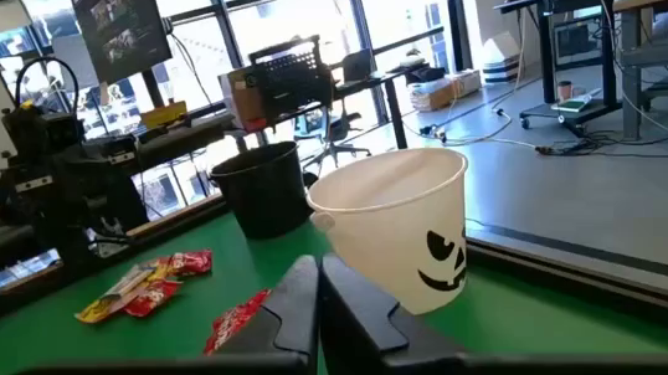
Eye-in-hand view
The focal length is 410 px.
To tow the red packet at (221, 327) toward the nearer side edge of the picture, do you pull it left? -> Yes.
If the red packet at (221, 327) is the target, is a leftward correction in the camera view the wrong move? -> No.
